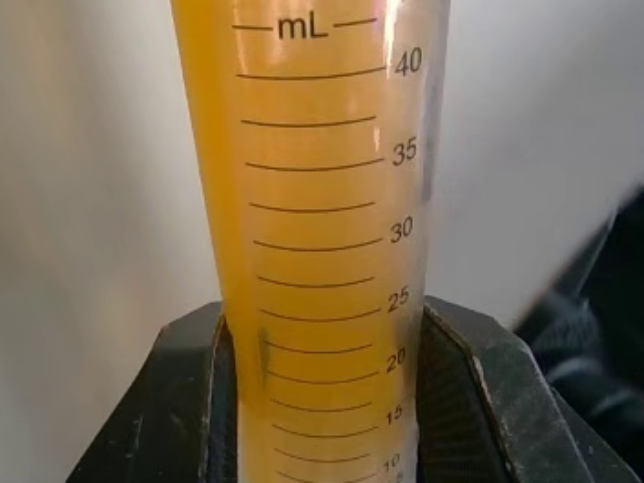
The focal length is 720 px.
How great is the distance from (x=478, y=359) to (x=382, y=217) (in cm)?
1.9

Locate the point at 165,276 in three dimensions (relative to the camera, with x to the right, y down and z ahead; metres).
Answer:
(-0.026, 0.006, 0.118)

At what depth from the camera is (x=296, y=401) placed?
9.8 cm

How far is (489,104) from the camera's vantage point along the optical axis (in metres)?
0.162

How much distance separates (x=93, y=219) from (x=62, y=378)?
0.028 m

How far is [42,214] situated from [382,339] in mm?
53

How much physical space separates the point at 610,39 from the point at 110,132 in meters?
0.133

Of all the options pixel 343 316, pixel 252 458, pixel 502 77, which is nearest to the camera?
pixel 343 316

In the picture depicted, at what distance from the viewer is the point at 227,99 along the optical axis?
0.078 metres

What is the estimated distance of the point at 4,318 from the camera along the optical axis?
105 mm

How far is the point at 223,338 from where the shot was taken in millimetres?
97

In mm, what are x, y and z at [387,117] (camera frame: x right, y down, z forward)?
(7, -13, 78)

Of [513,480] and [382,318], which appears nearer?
[513,480]

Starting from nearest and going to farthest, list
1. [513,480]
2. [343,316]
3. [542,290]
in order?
[513,480] → [343,316] → [542,290]

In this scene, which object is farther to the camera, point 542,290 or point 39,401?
point 542,290

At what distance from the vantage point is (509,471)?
67 mm

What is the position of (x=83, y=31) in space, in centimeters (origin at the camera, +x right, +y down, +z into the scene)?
(-3.3, -2.9, 9.8)

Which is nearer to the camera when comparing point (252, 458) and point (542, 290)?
point (252, 458)

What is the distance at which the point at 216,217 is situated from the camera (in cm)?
9.1

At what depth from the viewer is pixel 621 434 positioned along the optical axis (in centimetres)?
29.9

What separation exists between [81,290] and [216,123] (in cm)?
4.4

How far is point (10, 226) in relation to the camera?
0.330 ft

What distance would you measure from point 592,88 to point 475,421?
13.5cm
